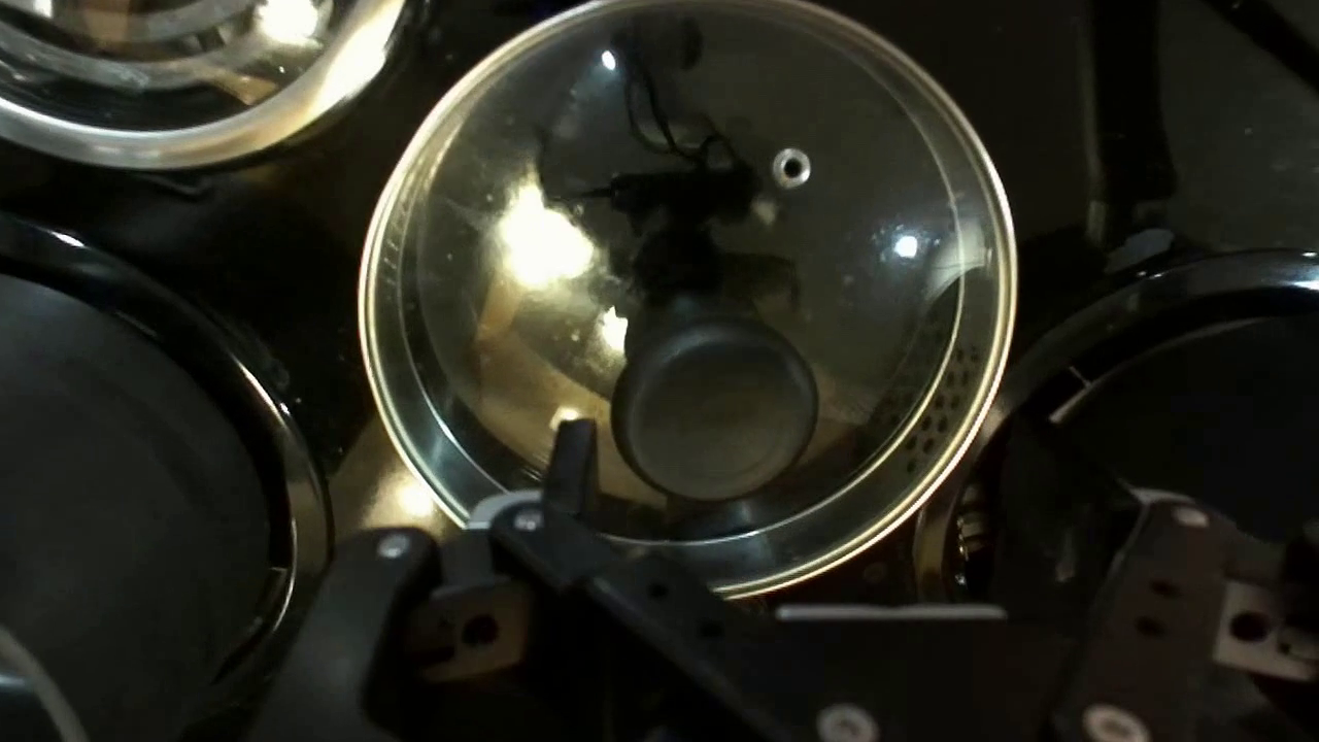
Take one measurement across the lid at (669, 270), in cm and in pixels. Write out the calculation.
Physical size ~ 19.9 cm
Opposite edges: (384, 194), (1003, 361)
Apparent size = sqrt((1003 - 384)**2 + (361 - 194)**2) = 641 px
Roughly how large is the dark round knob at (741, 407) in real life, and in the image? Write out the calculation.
Physical size ~ 5.0 cm
Opposite edges: (613, 407), (816, 407)
Apparent size = 816 - 613 = 203 px
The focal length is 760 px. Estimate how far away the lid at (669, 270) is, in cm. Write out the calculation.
Depth = focal length * physical size / apparent size = 760 * 19.9 / 641 = 23.6 cm
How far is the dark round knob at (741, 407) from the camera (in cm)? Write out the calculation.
Depth = focal length * physical size / apparent size = 760 * 5.0 / 203 = 18.7 cm
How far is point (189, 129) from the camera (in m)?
0.219
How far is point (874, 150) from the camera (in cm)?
23.4
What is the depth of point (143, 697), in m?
0.191
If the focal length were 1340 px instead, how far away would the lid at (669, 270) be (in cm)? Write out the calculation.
Depth = focal length * physical size / apparent size = 1340 * 19.9 / 641 = 41.6 cm
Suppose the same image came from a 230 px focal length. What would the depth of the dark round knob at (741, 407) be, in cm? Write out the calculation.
Depth = focal length * physical size / apparent size = 230 * 5.0 / 203 = 5.7 cm
